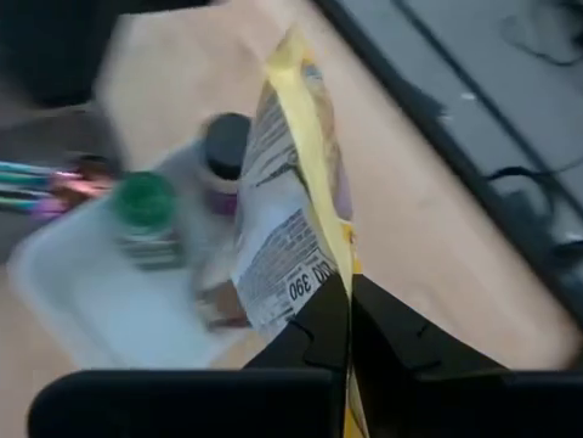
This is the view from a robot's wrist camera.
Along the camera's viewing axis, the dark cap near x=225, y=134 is 279 millimeters out.
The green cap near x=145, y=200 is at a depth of 256 millimeters.
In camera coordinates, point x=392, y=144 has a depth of 443 millimeters.
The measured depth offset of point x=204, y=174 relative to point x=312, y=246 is 189 millimeters.
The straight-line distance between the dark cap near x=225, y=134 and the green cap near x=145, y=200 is 71 millimeters.
